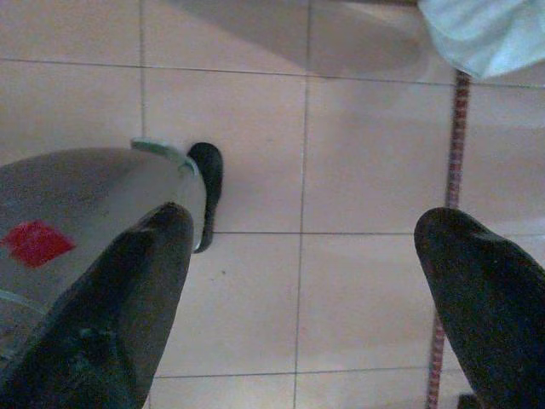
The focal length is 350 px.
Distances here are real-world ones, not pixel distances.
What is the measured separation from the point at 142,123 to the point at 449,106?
566 millimetres

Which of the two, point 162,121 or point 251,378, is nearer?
point 162,121

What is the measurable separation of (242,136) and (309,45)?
20.0cm

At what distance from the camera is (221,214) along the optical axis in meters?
0.636

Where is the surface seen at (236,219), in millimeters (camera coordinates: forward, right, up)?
(640, -69, -36)

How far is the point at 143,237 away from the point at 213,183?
53.7 cm

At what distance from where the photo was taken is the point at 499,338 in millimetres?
65

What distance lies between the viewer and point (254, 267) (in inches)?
25.91

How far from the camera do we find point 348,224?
2.179 ft

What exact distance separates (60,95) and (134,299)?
649 mm

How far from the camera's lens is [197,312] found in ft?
2.170

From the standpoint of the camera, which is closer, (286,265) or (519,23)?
(519,23)

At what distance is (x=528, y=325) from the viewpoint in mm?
59

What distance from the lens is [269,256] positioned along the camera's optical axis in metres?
0.658

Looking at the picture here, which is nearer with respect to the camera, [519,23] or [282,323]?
[519,23]

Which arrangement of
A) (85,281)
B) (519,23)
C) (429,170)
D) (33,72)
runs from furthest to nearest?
(429,170) → (33,72) → (519,23) → (85,281)

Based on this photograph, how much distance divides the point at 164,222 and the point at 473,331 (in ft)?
0.244

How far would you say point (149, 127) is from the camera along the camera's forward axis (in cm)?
60.2

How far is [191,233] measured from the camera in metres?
0.103

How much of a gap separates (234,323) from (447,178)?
504 mm

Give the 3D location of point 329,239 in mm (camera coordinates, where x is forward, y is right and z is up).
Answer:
(664, 109, -75)

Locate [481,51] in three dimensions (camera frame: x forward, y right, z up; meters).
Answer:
(0.437, 0.266, 0.190)

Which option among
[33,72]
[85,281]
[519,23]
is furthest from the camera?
[33,72]
